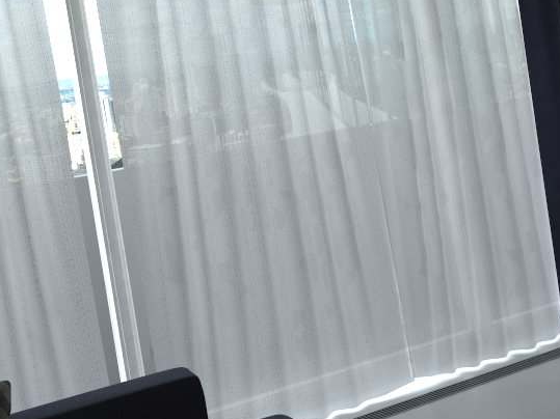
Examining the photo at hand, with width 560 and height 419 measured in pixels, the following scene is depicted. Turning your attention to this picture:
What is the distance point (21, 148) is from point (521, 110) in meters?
2.34

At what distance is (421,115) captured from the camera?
416 centimetres

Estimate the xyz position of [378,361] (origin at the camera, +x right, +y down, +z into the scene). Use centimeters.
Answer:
(43, 66, 410)

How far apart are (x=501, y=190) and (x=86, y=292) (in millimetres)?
1954

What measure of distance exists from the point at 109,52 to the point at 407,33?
1370mm

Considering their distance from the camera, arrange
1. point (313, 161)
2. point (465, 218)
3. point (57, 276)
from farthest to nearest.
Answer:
point (465, 218) → point (313, 161) → point (57, 276)

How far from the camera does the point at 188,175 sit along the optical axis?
12.4 feet

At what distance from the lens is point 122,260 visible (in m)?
3.81

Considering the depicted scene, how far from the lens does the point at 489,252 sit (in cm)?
431

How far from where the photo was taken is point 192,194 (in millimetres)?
3766

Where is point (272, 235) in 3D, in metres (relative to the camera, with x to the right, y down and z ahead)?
(-0.03, 0.11, 3.95)

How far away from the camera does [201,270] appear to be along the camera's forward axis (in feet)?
12.4

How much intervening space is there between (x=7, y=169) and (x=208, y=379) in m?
1.14

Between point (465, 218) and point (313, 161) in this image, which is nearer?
point (313, 161)

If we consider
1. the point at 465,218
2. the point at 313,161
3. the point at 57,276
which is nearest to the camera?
the point at 57,276

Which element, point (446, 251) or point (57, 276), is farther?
point (446, 251)

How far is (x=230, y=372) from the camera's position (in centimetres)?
389

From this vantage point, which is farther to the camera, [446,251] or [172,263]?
[446,251]

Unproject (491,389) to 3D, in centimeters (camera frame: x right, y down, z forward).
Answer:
(91, 77, 399)

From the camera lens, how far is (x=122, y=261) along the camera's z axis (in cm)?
381

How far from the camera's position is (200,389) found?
10.4 ft

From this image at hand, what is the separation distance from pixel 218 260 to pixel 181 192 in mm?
323

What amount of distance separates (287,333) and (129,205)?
85cm
